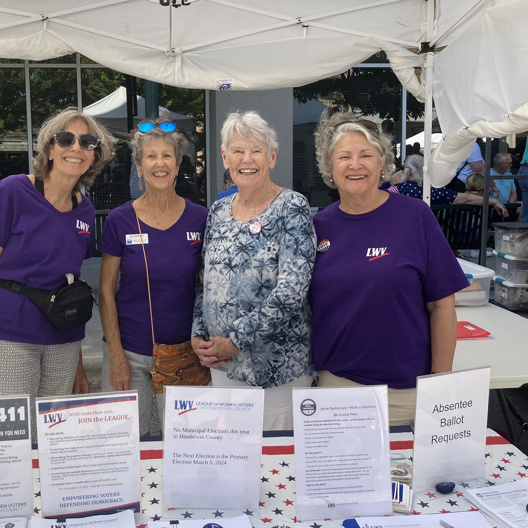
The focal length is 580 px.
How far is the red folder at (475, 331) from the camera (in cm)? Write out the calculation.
Endpoints: (456, 334), (490, 333)
Physical size ≈ 16.9 cm
Size in pixels = √((490 − 456)² + (334 − 333)²) = 34 px
Depth = focal length × physical size ÷ size in pixels = 580 × 16.9 ÷ 34 = 288.3 cm
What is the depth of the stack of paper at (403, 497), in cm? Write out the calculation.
Endpoints: (402, 482), (402, 512)
Physical size ≈ 7.2 cm
Size in pixels = 512 − 482 = 30 px
Depth = focal length × physical size ÷ size in pixels = 580 × 7.2 ÷ 30 = 139.2 cm
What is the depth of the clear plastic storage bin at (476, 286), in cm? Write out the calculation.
Endpoints: (466, 260), (466, 306)
Physical size ≈ 27.3 cm
Size in pixels = 306 − 260 = 46 px
Depth = focal length × physical size ÷ size in pixels = 580 × 27.3 ÷ 46 = 344.2 cm
